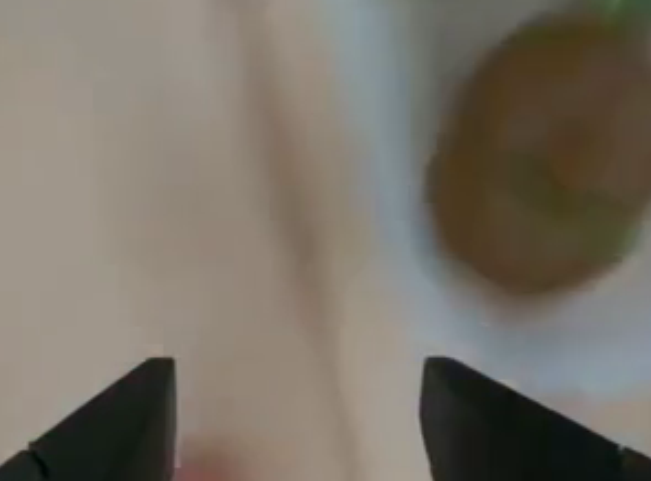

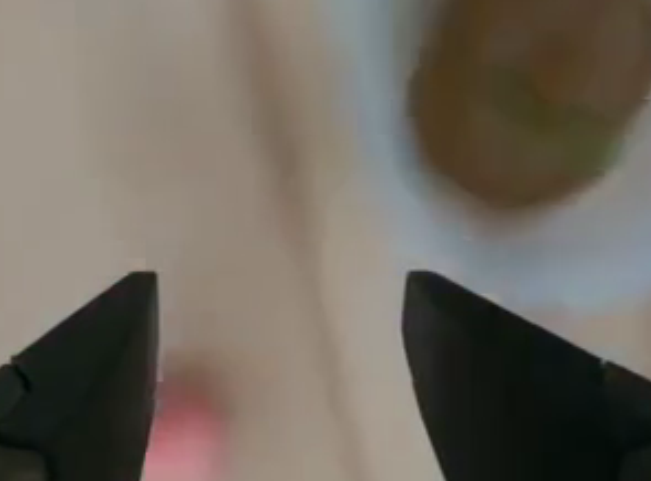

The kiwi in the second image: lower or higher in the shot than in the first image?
Higher.
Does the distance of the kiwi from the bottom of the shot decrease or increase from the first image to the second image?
Increase.
